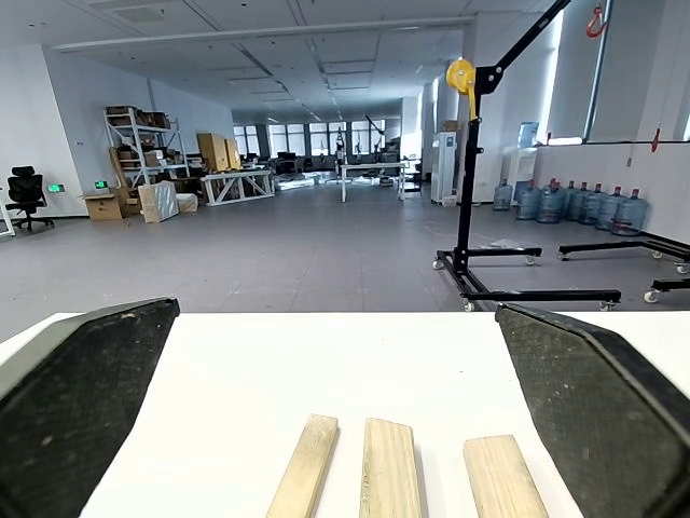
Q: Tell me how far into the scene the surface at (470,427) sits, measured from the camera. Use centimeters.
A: 27.6 centimetres, roughly.
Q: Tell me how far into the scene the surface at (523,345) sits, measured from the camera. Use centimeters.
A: 8.3 centimetres, roughly.
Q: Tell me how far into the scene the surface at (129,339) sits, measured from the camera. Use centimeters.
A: 7.6 centimetres, roughly.
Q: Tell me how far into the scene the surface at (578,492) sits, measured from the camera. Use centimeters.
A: 6.4 centimetres, roughly.
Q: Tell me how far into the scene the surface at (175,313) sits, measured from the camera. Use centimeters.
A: 9.4 centimetres, roughly.
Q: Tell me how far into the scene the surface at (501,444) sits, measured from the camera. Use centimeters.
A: 23.5 centimetres, roughly.
